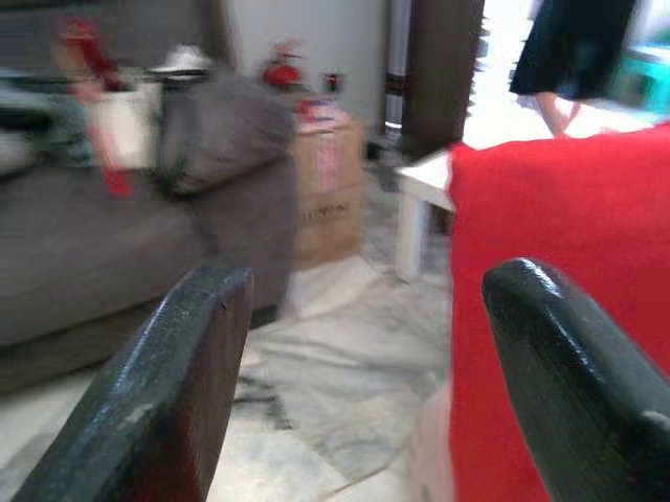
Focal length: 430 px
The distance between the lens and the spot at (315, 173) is 109.7 cm.
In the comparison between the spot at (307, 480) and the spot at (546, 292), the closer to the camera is the spot at (546, 292).
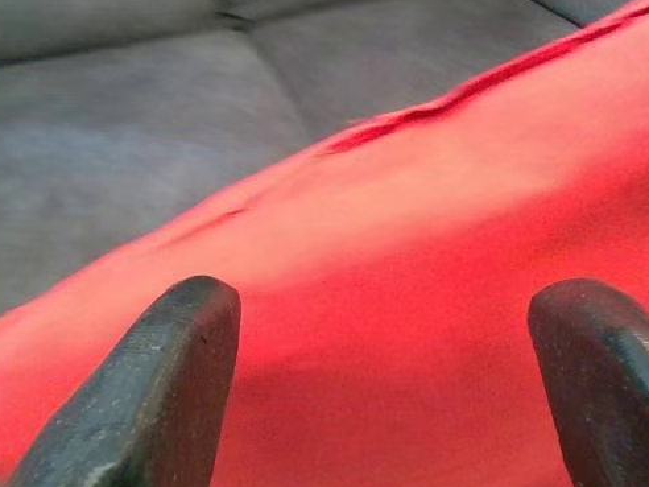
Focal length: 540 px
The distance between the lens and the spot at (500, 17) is 83.2 cm.
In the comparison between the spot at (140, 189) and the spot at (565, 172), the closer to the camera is the spot at (565, 172).
